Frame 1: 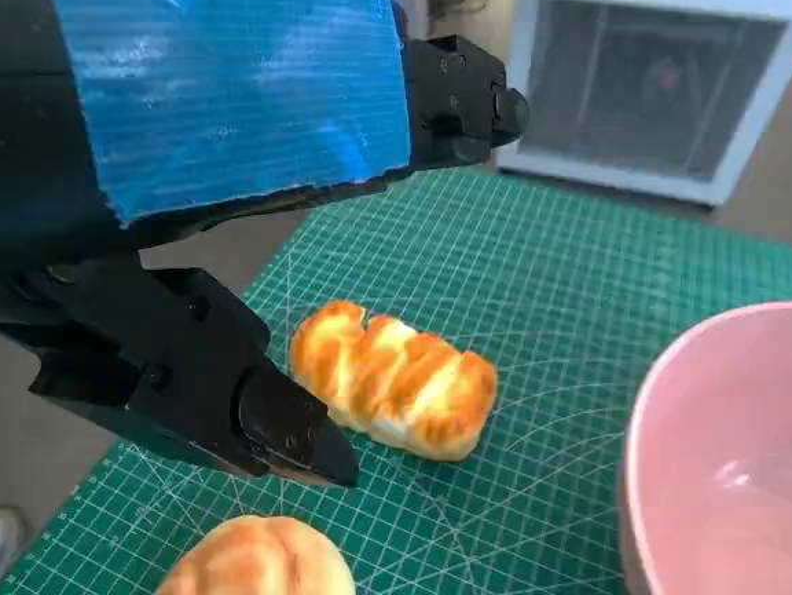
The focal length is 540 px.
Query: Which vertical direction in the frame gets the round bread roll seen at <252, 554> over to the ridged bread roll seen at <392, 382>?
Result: up
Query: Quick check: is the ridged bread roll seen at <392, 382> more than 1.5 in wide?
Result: yes
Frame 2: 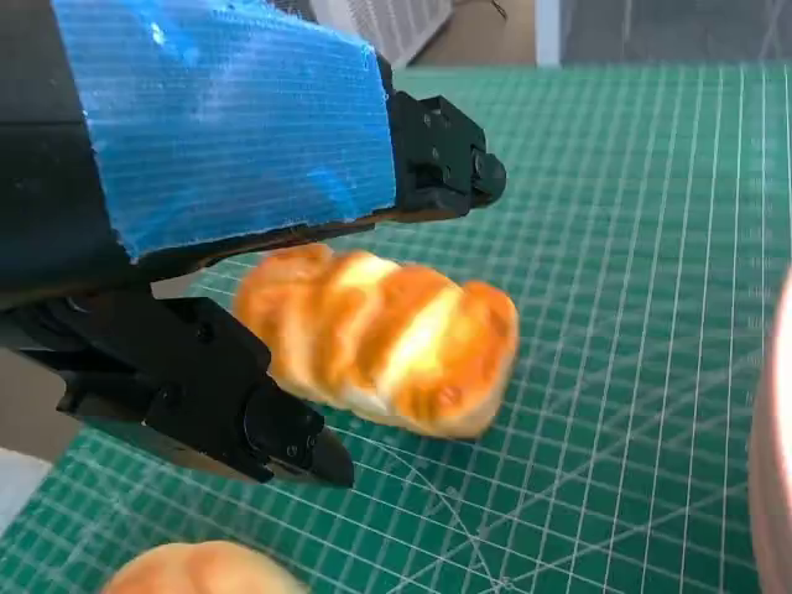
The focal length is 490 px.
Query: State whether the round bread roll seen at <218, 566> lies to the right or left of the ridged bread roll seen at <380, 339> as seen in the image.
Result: left
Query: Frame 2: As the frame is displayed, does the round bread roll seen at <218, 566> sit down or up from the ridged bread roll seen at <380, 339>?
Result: down
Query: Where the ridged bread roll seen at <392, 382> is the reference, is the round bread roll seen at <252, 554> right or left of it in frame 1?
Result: left
